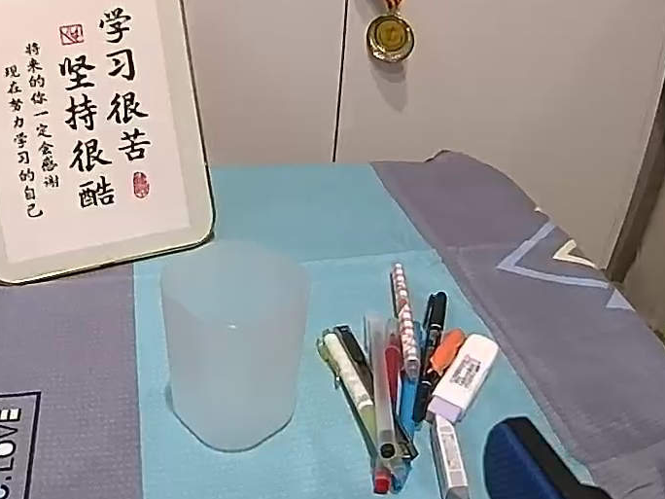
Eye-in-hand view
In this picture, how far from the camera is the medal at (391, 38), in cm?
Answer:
70.9 cm.
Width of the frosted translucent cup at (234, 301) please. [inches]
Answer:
2.7 in.
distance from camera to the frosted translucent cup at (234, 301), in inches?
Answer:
12.7 in.
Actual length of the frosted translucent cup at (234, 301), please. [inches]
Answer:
4.5 in.
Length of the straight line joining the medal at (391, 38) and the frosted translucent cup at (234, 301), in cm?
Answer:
52.4 cm.
